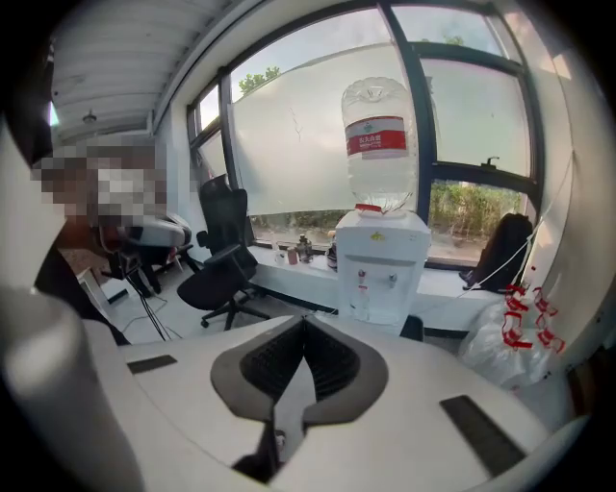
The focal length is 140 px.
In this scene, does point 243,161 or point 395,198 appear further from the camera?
point 243,161

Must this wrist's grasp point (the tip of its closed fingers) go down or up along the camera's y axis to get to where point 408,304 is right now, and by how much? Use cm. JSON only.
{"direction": "down", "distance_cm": 18.2}

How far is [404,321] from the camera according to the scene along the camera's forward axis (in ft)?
1.666

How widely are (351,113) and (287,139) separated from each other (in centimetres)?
90.8

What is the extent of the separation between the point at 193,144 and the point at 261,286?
2305 mm

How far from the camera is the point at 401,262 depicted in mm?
431

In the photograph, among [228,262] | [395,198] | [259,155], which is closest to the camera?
[395,198]

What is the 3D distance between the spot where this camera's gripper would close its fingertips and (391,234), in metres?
0.408

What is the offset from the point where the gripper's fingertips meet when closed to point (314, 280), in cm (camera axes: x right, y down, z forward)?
(5.9, 21.9, 94.7)

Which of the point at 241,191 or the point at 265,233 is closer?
the point at 241,191

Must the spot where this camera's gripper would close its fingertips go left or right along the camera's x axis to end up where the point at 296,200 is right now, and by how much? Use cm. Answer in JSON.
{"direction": "left", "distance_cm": 8.6}

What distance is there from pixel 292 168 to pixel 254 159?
46.6 centimetres

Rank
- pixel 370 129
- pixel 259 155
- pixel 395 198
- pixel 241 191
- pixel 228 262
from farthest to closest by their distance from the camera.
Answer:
1. pixel 259 155
2. pixel 241 191
3. pixel 228 262
4. pixel 395 198
5. pixel 370 129

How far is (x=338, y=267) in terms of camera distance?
0.556 meters

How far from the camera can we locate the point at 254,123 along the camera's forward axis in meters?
1.146

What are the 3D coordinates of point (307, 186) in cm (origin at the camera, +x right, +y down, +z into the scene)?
(0.2, -47.8, 117.9)

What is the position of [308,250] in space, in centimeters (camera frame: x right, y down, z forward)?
(1.0, 5.7, 118.6)

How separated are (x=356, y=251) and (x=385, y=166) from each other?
288mm

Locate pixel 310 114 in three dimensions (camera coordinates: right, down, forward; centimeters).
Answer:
(2.5, -100.5, 91.6)

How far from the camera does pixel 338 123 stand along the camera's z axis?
86.1 centimetres

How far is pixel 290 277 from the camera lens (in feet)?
3.874

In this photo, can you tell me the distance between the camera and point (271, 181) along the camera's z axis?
1317 mm

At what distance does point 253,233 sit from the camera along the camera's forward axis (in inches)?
69.88

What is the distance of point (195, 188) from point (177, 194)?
32.5 centimetres

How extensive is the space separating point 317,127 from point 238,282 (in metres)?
1.275

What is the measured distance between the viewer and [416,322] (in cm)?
73.9

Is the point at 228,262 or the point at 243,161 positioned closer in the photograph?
the point at 228,262
